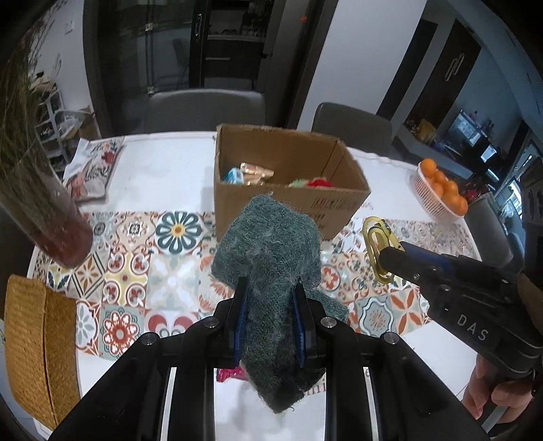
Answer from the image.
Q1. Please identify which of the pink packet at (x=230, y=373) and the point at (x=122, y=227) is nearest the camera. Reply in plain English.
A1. Of the pink packet at (x=230, y=373) and the point at (x=122, y=227), the camera is closer to the pink packet at (x=230, y=373).

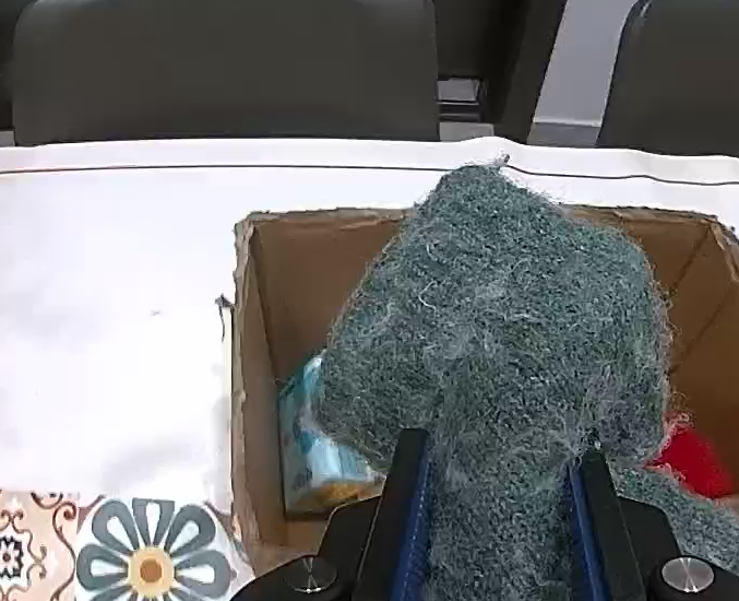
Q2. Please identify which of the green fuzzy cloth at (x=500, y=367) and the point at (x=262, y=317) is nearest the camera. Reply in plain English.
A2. Of the green fuzzy cloth at (x=500, y=367) and the point at (x=262, y=317), the camera is closer to the green fuzzy cloth at (x=500, y=367).

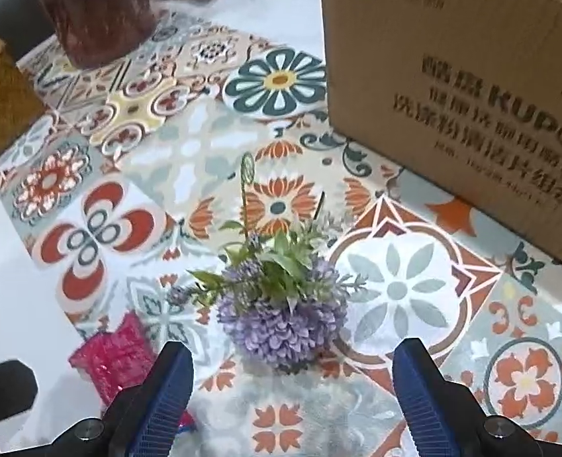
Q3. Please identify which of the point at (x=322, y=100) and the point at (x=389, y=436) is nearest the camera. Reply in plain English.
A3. Of the point at (x=322, y=100) and the point at (x=389, y=436), the camera is closer to the point at (x=389, y=436).

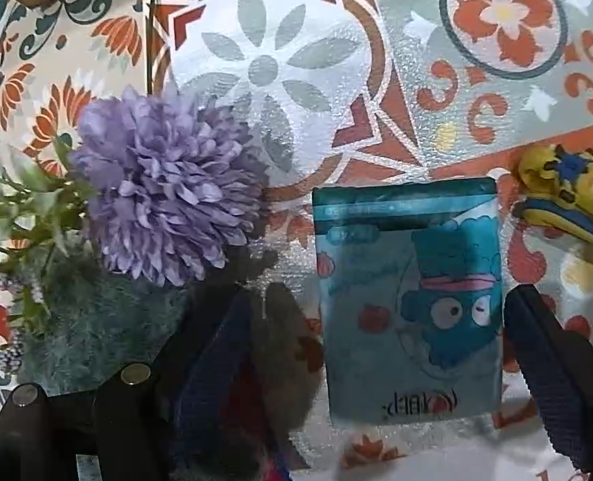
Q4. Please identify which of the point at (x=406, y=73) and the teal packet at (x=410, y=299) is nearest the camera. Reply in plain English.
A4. Of the point at (x=406, y=73) and the teal packet at (x=410, y=299), the camera is closer to the teal packet at (x=410, y=299).

